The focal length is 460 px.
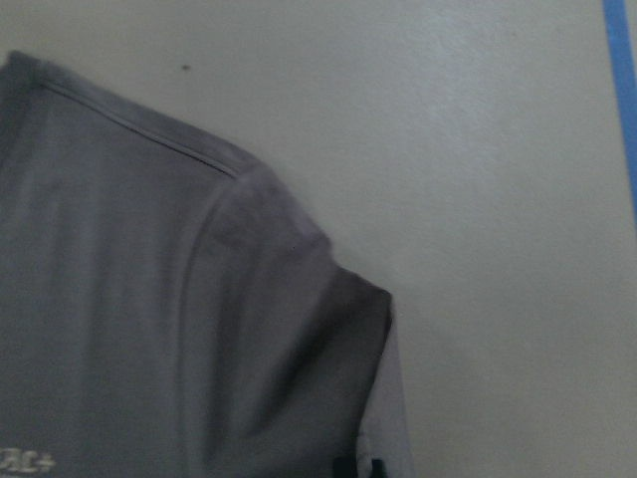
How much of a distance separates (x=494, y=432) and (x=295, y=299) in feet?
0.340

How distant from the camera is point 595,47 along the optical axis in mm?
222

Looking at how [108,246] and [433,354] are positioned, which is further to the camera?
[108,246]

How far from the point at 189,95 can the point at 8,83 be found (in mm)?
105

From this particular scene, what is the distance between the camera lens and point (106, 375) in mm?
220

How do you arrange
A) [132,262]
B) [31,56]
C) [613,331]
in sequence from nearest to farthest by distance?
[613,331], [132,262], [31,56]

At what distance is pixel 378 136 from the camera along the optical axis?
227 millimetres

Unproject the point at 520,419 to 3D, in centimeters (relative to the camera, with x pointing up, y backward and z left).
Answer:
(-7.8, -19.7, -8.6)

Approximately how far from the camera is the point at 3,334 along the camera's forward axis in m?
0.231

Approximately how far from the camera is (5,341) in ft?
0.755

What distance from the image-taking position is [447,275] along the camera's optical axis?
21.1 centimetres

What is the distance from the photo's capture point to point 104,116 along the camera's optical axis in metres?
0.245

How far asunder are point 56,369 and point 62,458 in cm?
4.1

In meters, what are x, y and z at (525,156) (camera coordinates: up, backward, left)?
(0.038, -0.217, -0.097)

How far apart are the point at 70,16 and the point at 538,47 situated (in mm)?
255

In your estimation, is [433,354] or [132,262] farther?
[132,262]

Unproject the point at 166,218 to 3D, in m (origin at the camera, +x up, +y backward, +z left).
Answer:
(0.009, -0.230, 0.077)

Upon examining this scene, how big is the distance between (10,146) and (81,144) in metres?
0.042

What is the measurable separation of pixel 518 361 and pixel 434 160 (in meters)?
0.099

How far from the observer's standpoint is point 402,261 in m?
0.215

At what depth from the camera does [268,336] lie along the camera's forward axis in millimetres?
211

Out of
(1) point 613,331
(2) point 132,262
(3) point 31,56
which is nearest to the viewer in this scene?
(1) point 613,331

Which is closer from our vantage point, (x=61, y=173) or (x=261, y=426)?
(x=261, y=426)
